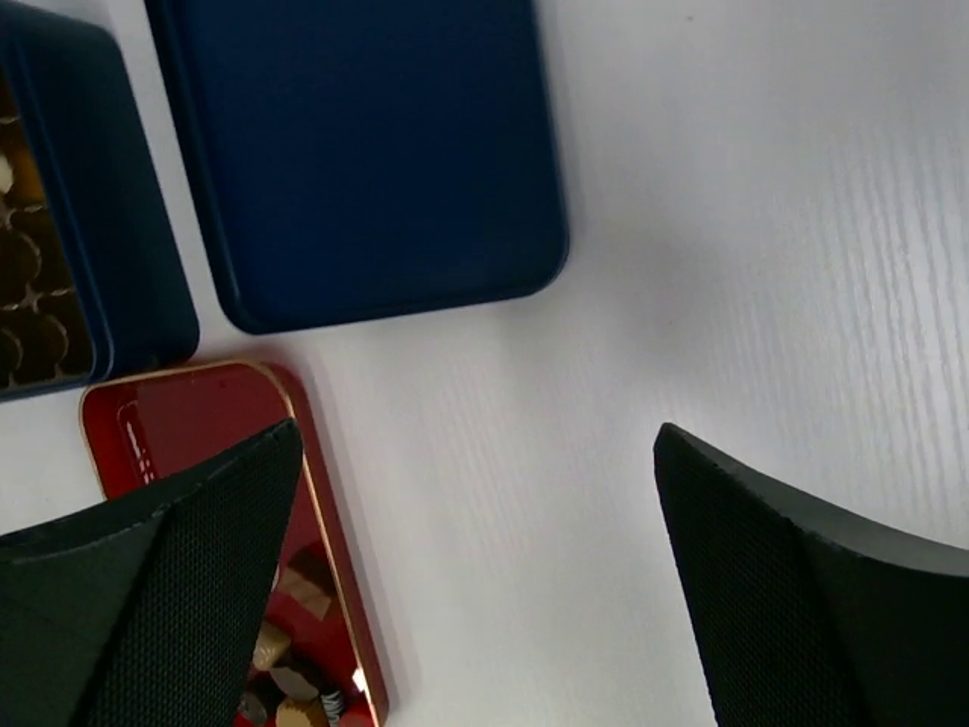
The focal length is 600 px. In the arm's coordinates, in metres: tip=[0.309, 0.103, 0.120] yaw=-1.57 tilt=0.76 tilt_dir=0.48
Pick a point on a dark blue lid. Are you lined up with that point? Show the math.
Dark blue lid: pixel (368, 144)
Going straight down, the gripper lands at: (584, 354)
Gap right in the image ≈ -0.100 m
Gap up in the image ≈ 0.086 m
Image right, in the arm's axes = (cos(yaw), sin(yaw)) = (cos(-1.57), sin(-1.57)) = (0.001, -1.000)
Image up, in the arm's axes = (-sin(yaw), cos(yaw)) = (1.000, 0.001)
Move = gap right × image right + gap up × image up = -0.100 × (0.001, -1.000) + 0.086 × (1.000, 0.001) = (0.086, 0.100) m
Target = tip + move = (0.309, 0.103) + (0.086, 0.100) = (0.395, 0.203) m
Distance to move = √(0.086² + 0.100²) = 0.132 m
Lined up (within 0.02 m)? 0.132 ≥ 0.02, so no
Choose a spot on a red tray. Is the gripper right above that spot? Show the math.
Red tray: pixel (153, 424)
Going straight down, the gripper lands at: (584, 354)
Gap right in the image ≈ -0.261 m
Gap up in the image ≈ -0.067 m
Image right, in the arm's axes = (cos(yaw), sin(yaw)) = (cos(-1.57), sin(-1.57)) = (0.001, -1.000)
Image up, in the arm's axes = (-sin(yaw), cos(yaw)) = (1.000, 0.001)
Move = gap right × image right + gap up × image up = -0.261 × (0.001, -1.000) + (-0.067) × (1.000, 0.001) = (-0.067, 0.261) m
Target = tip + move = (0.309, 0.103) + (-0.067, 0.261) = (0.242, 0.364) m
Distance to move = √((-0.067)² + 0.261²) = 0.269 m
Lined up (within 0.02 m)? 0.269 ≥ 0.02, so no
